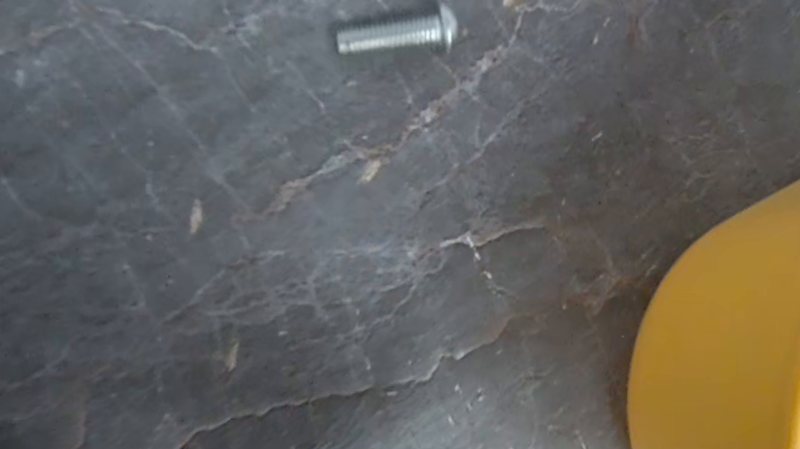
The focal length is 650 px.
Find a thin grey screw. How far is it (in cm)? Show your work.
Position in the image: (425, 27)
Endpoints: (335, 32), (455, 28)
Apparent span = √((455 − 335)² + (32 − 28)²) = 120 px
Physical span ≈ 2.5 cm
Distance from the camera = focal length × physical span ÷ apparent span = 650 × 2.5 ÷ 120 = 13.5 cm
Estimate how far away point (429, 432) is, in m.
0.134
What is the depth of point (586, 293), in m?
0.146
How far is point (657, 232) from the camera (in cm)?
15.2
